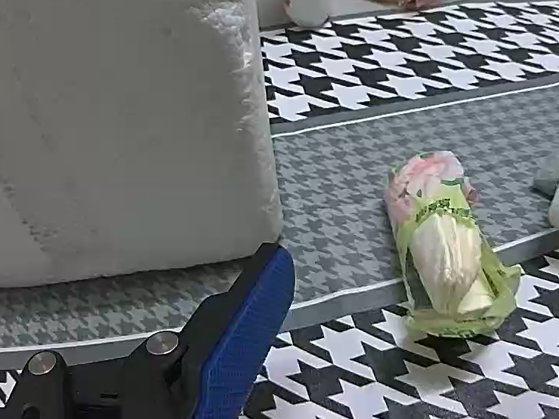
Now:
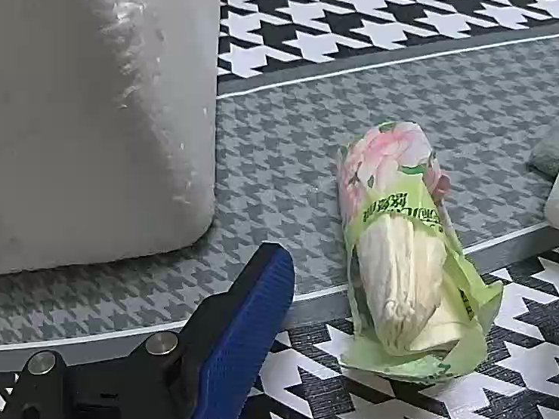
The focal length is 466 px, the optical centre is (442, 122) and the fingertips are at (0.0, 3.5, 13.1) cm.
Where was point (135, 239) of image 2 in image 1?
[216, 245]
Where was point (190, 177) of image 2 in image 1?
[273, 192]
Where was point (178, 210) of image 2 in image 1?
[262, 218]
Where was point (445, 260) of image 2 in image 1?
[480, 246]
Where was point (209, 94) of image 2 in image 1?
[269, 132]
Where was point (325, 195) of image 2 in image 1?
[372, 212]
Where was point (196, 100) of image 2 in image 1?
[268, 135]
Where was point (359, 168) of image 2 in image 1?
[408, 185]
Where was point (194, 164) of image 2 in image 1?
[274, 182]
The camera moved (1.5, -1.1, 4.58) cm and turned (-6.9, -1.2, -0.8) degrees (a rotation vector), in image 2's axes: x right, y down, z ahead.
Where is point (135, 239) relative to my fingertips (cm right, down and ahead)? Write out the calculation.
Match in image 1: (216, 245)
Lens distortion: too large to triangulate
Estimated depth ≈ 12.4 cm
Right of the camera ≈ -10.0 cm
Down from the camera ≈ 3.8 cm
From the fingertips = (right, down, depth) − fingertips = (-10.0, 3.8, 12.4) − (0.0, 3.5, 13.1) = (-10.0, 0.3, -0.7) cm
Between the fingers? no
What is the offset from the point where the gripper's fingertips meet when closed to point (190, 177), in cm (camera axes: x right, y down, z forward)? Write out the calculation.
Match in image 1: (273, 192)
Lens distortion: too large to triangulate
Estimated depth ≈ 12.5 cm
Right of the camera ≈ -7.6 cm
Down from the camera ≈ 1.6 cm
From the fingertips = (right, down, depth) − fingertips = (-7.6, 1.6, 12.5) − (0.0, 3.5, 13.1) = (-7.6, -1.9, -0.6) cm
Between the fingers? no
